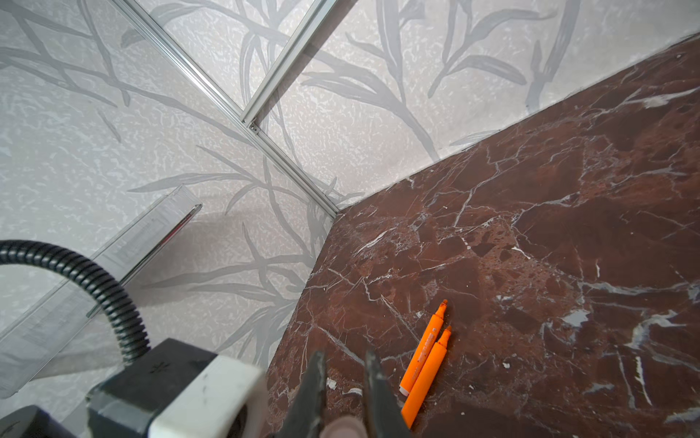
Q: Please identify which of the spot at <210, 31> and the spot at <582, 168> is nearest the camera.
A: spot at <582, 168>
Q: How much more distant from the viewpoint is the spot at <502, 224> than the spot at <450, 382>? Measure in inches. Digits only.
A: 3.0
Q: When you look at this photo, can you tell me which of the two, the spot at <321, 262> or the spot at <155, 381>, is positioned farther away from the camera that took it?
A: spot at <321, 262>
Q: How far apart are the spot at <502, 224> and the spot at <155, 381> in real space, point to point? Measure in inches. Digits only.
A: 16.0
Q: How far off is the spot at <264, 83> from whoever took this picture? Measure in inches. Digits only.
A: 24.0
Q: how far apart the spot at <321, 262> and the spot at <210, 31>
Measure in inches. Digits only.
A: 23.9
